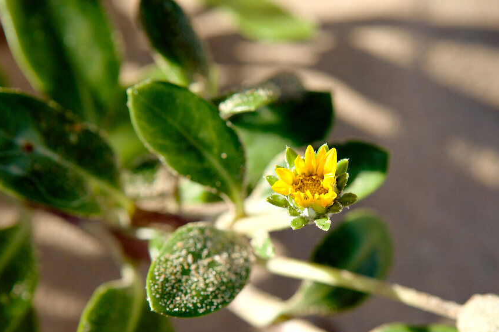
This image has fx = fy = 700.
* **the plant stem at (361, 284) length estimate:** 3.9 cm
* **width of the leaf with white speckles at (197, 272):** 1.6 cm
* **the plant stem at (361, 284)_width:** 0.3 cm
